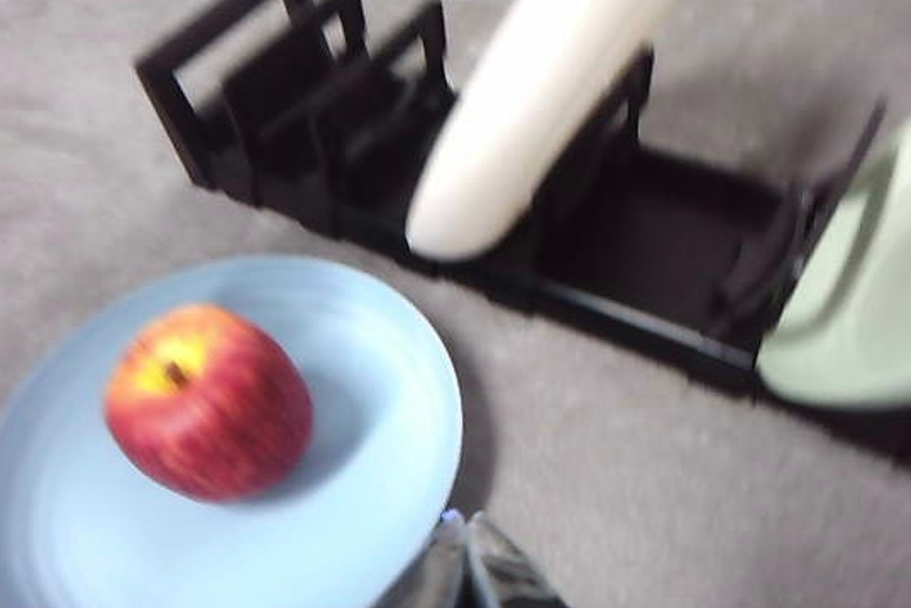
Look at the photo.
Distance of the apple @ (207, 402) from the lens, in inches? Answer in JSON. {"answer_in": 10.5}
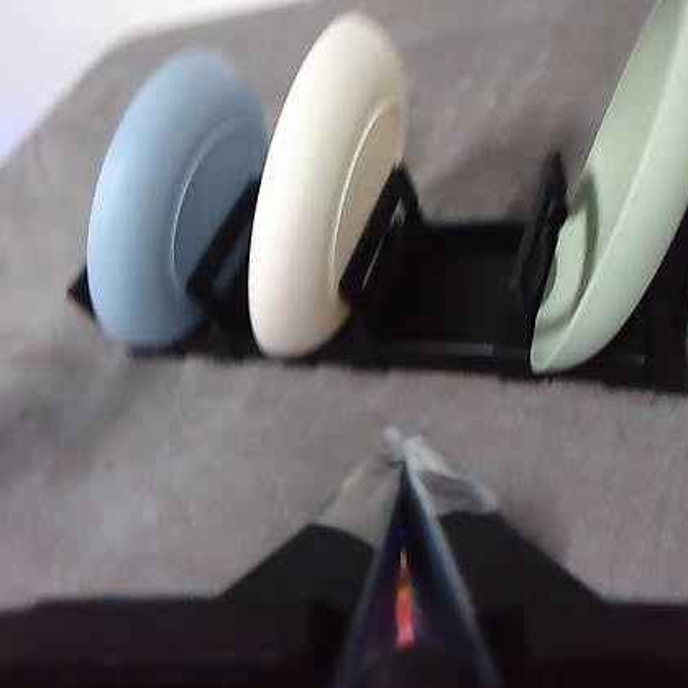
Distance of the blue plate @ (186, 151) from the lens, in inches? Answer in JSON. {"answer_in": 16.1}
